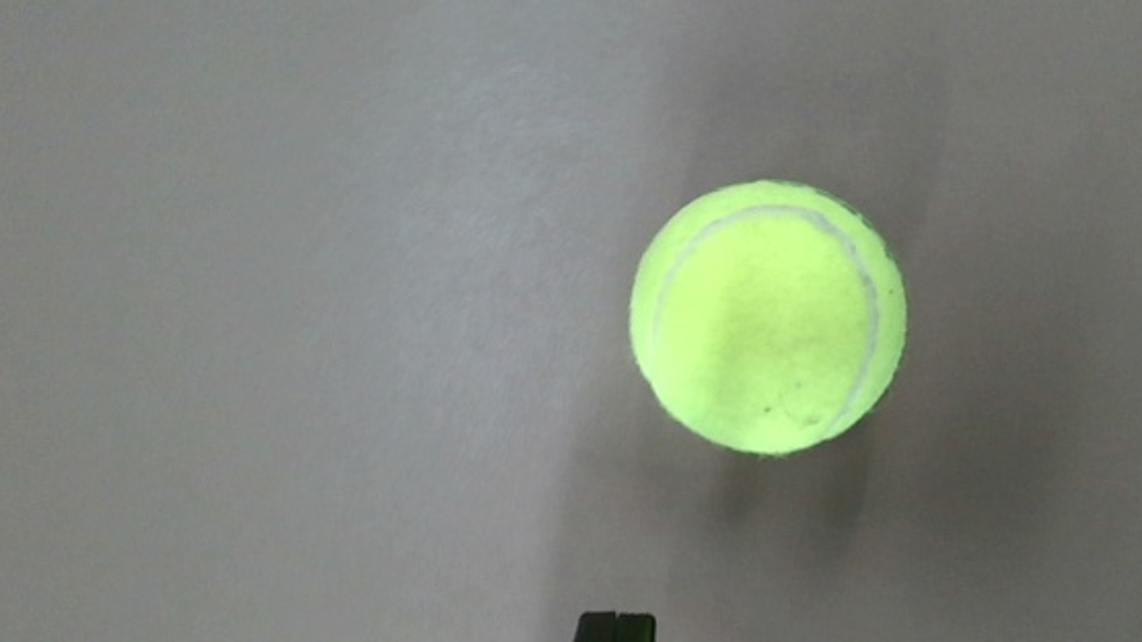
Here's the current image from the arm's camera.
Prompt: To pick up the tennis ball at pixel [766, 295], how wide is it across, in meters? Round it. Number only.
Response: 0.06

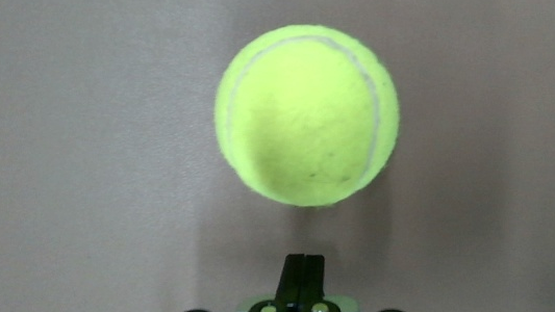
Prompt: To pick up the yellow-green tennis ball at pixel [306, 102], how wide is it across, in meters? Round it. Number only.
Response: 0.06

